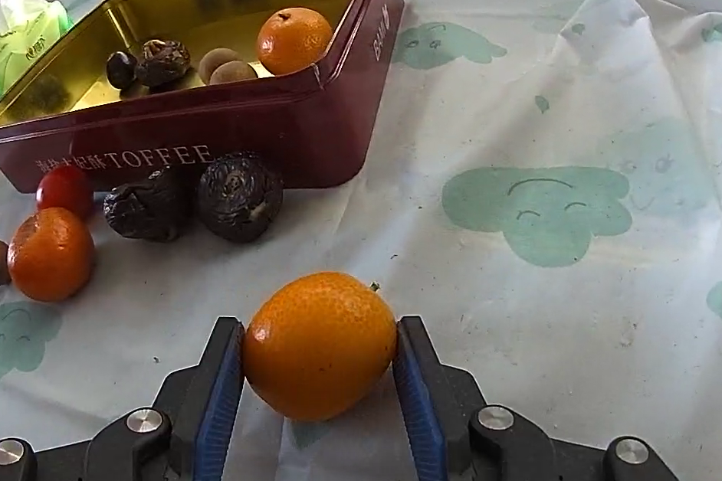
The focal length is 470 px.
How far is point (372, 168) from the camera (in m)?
0.181
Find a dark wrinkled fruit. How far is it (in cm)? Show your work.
Position in the image: (237, 188)
Edge pixels: (212, 232), (263, 160)
Apparent span = sqrt((263 - 212)^2 + (232 - 160)^2) = 88 px
Real span: about 3.2 cm
Depth = focal length * real span / apparent span = 470 * 3.2 / 88 = 17.1 cm
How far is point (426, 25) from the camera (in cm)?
24.8
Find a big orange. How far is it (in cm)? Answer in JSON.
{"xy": [293, 36], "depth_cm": 22.3}
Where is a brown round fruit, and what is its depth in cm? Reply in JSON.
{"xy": [237, 67], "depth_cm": 22.9}
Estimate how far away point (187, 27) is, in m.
0.346
